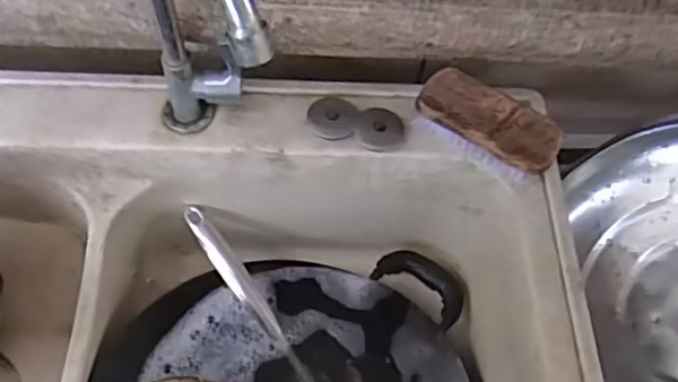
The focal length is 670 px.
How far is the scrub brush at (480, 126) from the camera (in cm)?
60.6
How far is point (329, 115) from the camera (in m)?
0.609
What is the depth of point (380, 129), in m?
0.608
